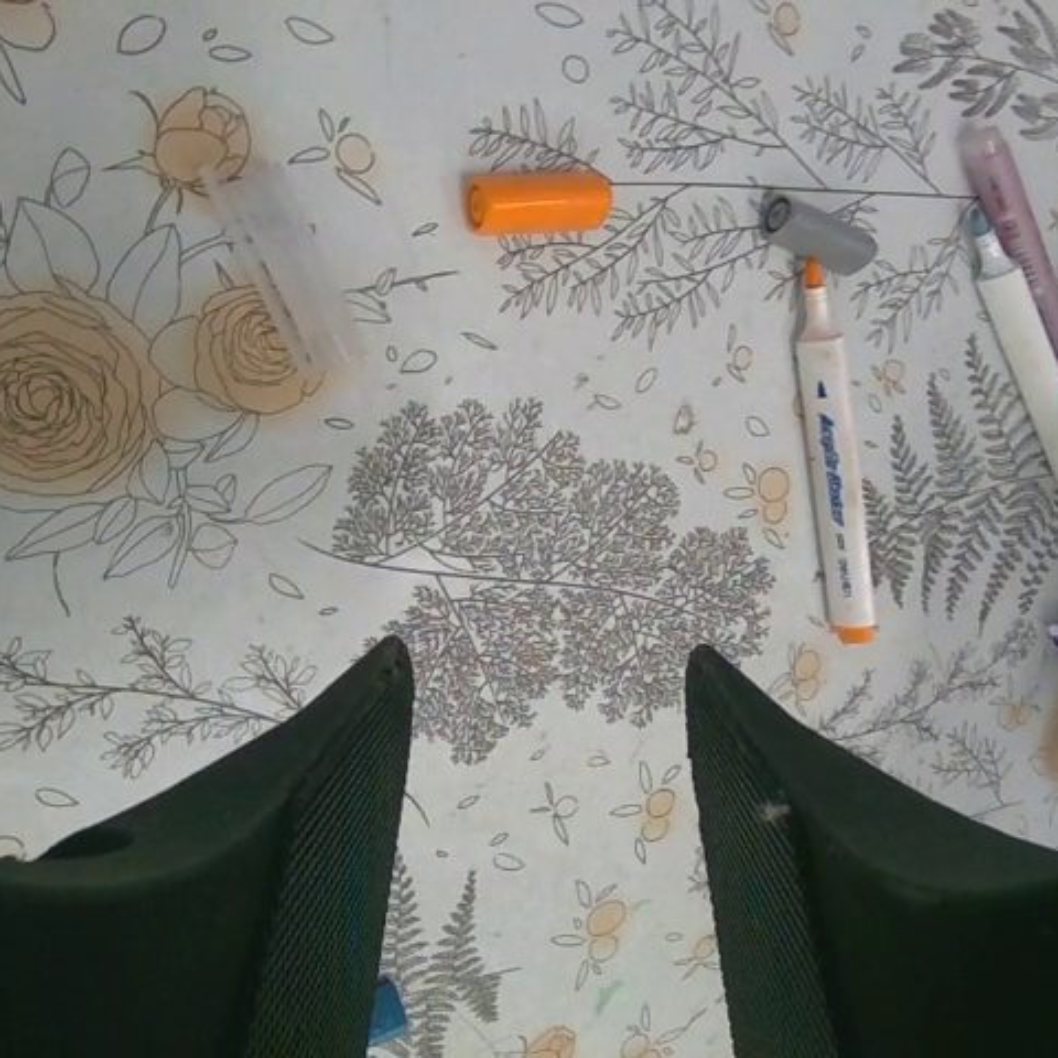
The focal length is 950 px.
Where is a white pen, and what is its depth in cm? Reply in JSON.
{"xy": [818, 342], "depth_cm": 25.0}
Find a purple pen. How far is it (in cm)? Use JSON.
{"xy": [986, 155], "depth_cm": 26.5}
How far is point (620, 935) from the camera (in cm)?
27.6
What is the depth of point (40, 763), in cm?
19.0
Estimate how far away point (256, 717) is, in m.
0.209
